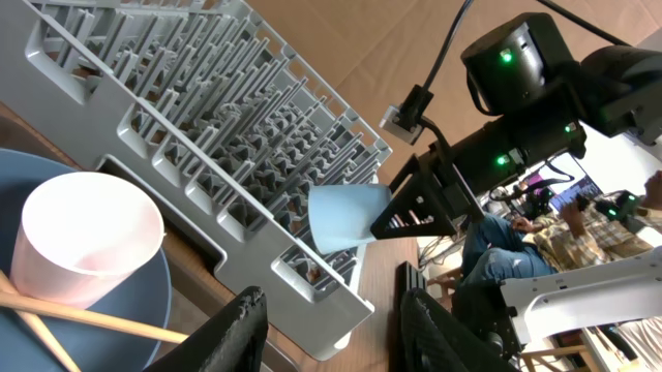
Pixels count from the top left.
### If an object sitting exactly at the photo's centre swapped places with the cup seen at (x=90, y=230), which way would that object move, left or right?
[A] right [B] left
[B] left

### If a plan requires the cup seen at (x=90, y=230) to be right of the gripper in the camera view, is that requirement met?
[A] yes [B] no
[B] no

